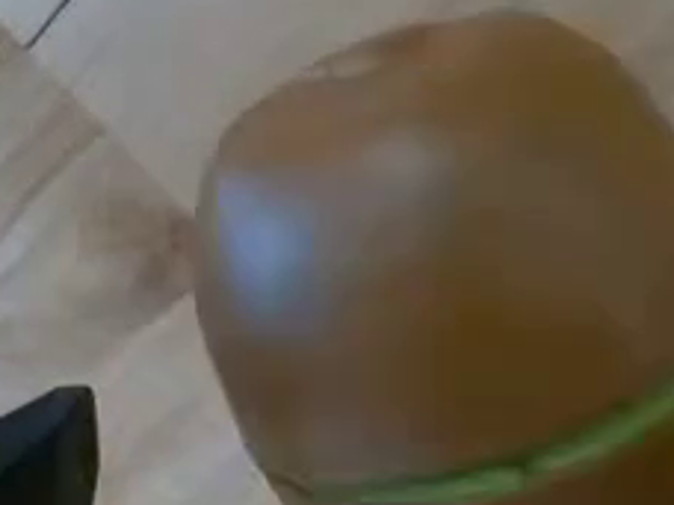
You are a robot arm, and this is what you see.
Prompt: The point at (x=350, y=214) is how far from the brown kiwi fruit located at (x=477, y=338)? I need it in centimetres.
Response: My estimate is 1.5 cm.

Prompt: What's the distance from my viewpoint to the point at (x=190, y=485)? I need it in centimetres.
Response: Roughly 13.4 cm.

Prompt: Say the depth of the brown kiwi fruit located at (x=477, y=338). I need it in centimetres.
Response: Estimated at 8.3 cm.

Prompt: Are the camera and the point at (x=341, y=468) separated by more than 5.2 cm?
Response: Yes.

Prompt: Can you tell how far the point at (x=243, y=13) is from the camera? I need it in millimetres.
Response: It's 110 mm away.

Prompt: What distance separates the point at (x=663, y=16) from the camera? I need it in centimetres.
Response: The point at (x=663, y=16) sits about 10.9 cm away.

